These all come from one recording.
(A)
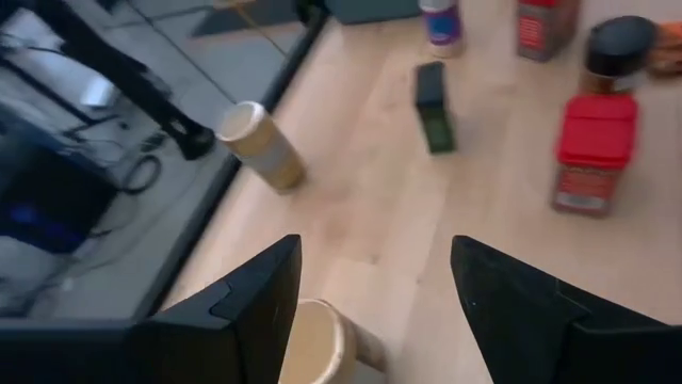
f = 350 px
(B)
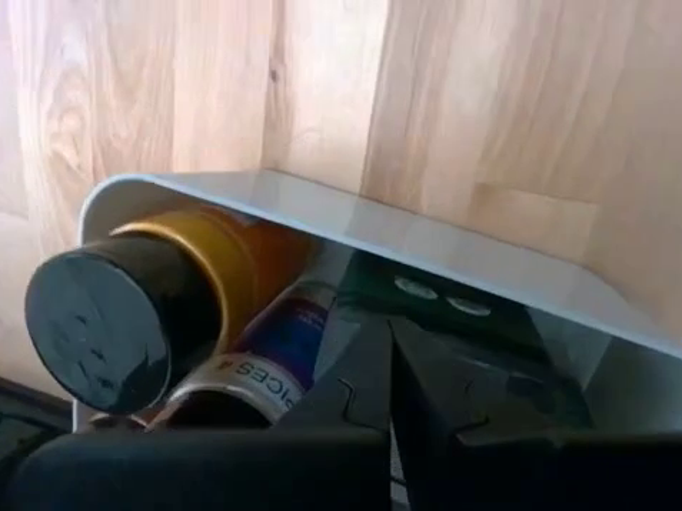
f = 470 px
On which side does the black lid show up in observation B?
Left
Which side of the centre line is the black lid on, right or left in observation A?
Right
